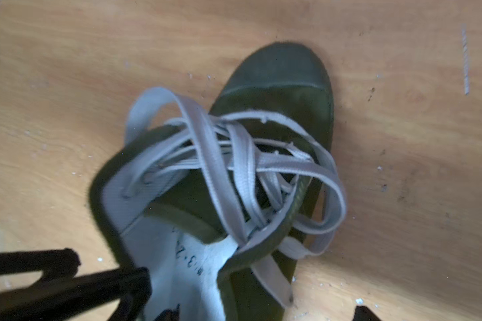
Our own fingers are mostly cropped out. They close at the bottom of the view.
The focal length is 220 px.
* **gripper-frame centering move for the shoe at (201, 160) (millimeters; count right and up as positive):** [-24, 58]
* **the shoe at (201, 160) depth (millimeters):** 91
